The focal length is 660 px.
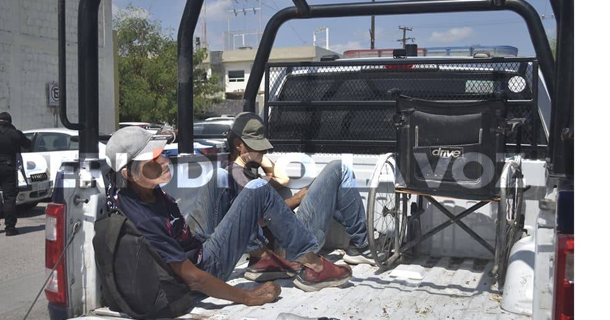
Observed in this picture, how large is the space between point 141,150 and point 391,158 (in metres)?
1.95

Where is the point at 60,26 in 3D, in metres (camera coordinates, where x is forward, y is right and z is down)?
(2.99, -1.11, -0.61)

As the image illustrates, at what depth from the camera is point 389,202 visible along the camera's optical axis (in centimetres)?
469

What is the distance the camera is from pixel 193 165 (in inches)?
157

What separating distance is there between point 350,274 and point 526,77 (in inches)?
74.6

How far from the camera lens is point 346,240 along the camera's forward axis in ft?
15.9

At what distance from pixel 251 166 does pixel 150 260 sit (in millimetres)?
1413

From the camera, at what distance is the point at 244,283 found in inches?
157

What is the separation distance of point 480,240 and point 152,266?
2.15 m

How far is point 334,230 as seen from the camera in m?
4.83

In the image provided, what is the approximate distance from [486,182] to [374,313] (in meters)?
1.15

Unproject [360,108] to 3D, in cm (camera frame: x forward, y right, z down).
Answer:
(500, 41, -39)

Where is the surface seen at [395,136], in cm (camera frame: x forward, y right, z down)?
(497, 67, -17)

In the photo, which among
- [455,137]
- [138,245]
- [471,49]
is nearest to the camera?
[138,245]

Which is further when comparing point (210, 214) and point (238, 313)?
point (210, 214)

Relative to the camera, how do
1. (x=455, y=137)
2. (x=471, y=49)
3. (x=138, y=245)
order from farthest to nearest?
(x=471, y=49) → (x=455, y=137) → (x=138, y=245)

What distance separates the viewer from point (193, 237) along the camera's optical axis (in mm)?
3479

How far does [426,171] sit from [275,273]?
3.70 feet

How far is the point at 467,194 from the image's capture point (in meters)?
4.03

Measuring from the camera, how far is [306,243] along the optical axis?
3.82 metres

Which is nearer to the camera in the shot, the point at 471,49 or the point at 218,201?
the point at 218,201

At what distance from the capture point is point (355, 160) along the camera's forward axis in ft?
15.9
